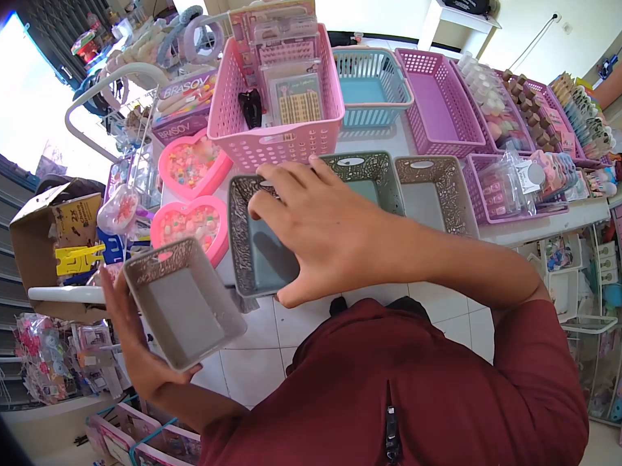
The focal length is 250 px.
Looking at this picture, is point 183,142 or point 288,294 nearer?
point 288,294

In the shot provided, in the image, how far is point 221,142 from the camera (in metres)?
0.30

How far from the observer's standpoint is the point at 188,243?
0.988 feet

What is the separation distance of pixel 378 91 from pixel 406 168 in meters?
0.21

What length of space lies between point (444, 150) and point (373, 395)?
383mm

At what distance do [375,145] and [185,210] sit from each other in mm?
338

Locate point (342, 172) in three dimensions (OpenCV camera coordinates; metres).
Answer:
(0.046, -0.090, 0.365)

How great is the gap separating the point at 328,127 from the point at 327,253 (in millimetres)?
185

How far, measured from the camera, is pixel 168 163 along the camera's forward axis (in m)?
0.40

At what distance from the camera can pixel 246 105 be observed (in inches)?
16.04

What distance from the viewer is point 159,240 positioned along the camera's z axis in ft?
1.22

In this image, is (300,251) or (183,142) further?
(183,142)

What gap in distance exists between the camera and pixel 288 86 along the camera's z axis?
1.189 feet

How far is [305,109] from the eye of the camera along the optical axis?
37.9cm

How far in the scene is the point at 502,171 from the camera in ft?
0.99

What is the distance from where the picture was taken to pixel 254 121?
1.378ft

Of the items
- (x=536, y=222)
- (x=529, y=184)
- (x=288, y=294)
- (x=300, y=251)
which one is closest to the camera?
(x=300, y=251)

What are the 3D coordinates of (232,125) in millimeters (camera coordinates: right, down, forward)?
(-133, -174, 370)

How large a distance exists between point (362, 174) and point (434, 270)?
228 mm

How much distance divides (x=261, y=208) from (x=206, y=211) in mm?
201

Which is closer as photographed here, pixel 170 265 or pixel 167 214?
pixel 170 265

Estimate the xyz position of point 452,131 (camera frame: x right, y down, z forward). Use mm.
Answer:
(276, -203, 409)

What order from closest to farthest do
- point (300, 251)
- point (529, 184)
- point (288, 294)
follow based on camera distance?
point (300, 251), point (288, 294), point (529, 184)
